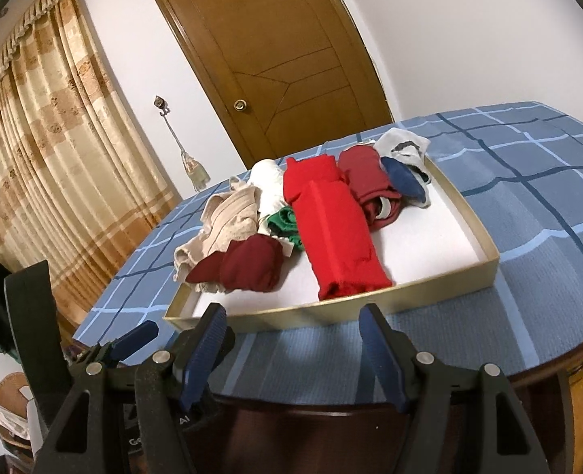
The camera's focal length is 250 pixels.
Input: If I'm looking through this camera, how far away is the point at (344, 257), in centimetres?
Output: 17.9 cm.
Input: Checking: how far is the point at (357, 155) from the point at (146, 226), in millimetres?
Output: 1387 mm.
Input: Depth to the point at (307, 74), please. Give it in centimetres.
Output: 112.6 cm.
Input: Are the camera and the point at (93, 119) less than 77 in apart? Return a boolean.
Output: True
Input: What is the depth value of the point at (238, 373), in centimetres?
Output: 17.5 cm.
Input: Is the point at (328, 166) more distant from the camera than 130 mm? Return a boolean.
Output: True
